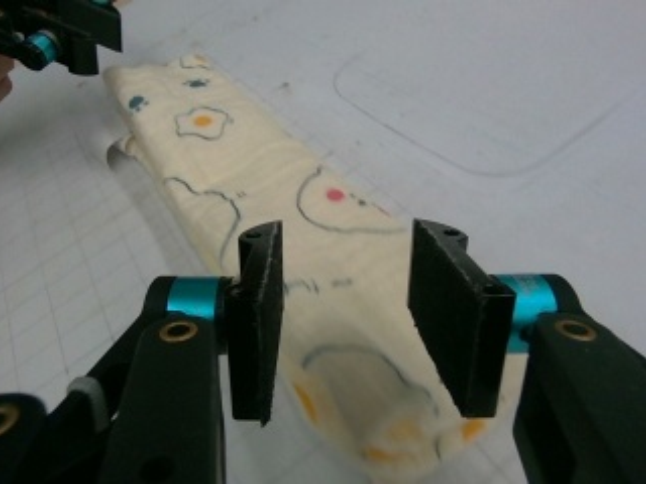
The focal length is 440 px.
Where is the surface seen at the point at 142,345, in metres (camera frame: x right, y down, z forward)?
(-0.026, 0.015, 0.063)

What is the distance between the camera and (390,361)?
0.413ft

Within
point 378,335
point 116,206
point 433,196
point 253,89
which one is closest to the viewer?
point 378,335

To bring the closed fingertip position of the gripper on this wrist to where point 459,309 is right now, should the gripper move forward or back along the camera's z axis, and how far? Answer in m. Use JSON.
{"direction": "back", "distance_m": 0.035}

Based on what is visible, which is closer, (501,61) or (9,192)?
(501,61)

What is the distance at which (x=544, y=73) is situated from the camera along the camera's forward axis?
232 mm

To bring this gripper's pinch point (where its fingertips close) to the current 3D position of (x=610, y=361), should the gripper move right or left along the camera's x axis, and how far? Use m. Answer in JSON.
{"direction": "right", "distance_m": 0.036}

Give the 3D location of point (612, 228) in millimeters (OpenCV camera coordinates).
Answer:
(110, -5, 171)

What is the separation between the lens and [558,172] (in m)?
0.192

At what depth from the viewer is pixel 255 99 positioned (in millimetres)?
285

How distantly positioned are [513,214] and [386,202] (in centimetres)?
5.4

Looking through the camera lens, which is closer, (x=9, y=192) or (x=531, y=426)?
(x=531, y=426)

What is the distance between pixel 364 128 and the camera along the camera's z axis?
0.789 ft

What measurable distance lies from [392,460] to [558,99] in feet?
0.616

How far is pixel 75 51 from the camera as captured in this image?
223mm

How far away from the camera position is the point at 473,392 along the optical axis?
7.3 centimetres

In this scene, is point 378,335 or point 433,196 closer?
point 378,335

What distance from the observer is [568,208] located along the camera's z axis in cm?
18.0

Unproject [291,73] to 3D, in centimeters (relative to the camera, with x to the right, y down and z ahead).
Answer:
(-2.1, -11.3, 29.3)

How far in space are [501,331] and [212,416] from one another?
47 millimetres

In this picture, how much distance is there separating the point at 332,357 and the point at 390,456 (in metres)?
0.030

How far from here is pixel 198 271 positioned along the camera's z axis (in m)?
0.209

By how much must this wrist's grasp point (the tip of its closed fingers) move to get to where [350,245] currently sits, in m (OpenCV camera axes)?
(0.007, -0.005, 0.055)

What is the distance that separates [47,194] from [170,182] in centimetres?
12.5

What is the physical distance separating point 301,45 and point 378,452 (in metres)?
0.278

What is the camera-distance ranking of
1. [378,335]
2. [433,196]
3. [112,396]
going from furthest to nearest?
1. [433,196]
2. [378,335]
3. [112,396]

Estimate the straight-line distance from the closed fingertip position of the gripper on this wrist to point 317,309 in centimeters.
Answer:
3.5
